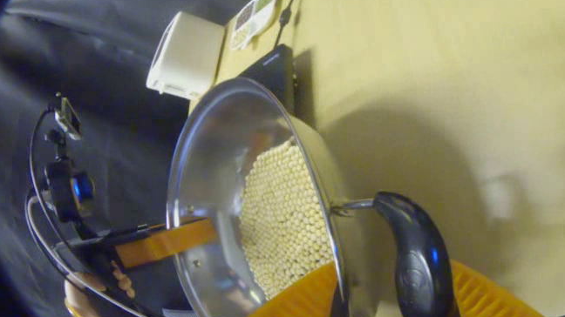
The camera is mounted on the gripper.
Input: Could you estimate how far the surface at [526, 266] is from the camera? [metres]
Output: Roughly 0.157 metres.
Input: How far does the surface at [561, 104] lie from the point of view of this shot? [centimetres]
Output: Its depth is about 14.5 centimetres.
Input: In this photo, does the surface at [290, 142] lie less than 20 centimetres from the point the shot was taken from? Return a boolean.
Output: false
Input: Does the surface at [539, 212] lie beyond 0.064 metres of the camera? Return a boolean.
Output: true
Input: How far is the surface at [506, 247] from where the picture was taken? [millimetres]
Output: About 176 millimetres from the camera.
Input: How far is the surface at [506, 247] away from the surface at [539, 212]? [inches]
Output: They're about 1.9 inches apart.
